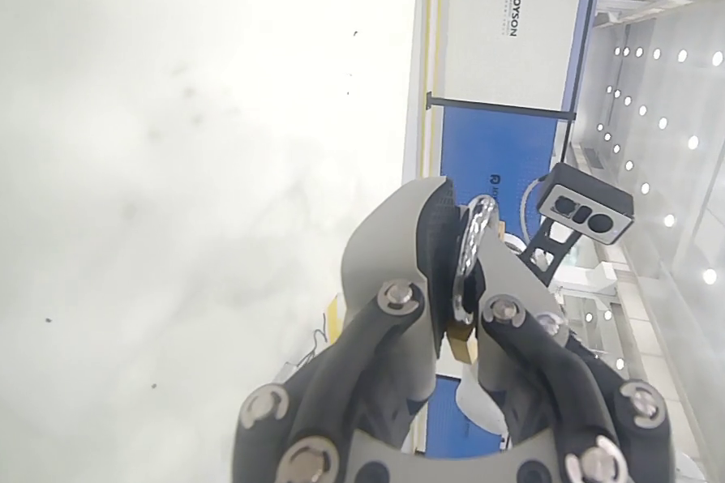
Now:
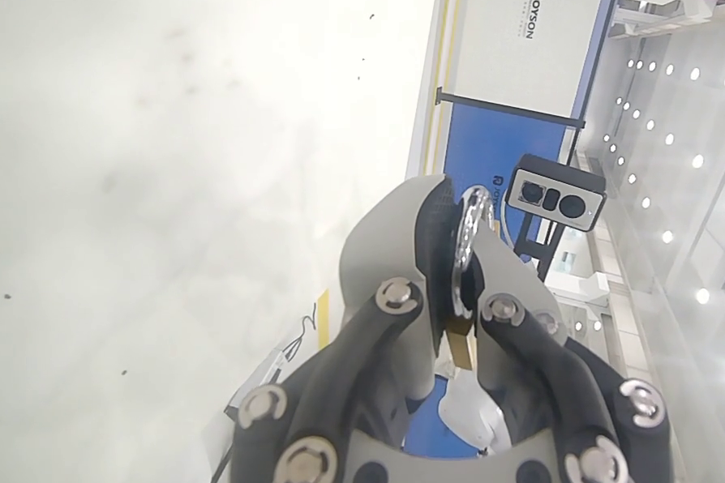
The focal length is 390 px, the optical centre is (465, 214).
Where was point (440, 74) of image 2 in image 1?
[428, 79]
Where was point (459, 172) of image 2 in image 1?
[456, 173]
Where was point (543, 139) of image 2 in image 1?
[537, 134]
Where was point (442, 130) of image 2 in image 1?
[435, 133]
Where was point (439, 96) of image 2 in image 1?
[430, 101]
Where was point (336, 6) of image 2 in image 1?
[320, 28]
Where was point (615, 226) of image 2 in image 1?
hidden
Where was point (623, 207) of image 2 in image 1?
hidden
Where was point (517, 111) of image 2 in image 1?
[508, 109]
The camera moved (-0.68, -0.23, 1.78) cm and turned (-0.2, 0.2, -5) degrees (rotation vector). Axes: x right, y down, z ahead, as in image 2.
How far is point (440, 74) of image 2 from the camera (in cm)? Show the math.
Same point in image 1: (428, 79)
Lens distortion: small
With the camera's turn undone = (428, 79) rotated by (0.2, -0.2, 5) degrees = (439, 75)
Parallax in x = 439 - 440 = -1 px, too small to triangulate
Estimated depth ≈ 306.6 cm
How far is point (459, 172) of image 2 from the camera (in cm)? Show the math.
Same point in image 1: (456, 173)
Lens distortion: small
With the camera's turn undone = (456, 173) rotated by (0.2, -0.2, 5) degrees = (458, 171)
Parallax in x = 458 - 459 = -1 px, too small to triangulate
Estimated depth ≈ 344.8 cm
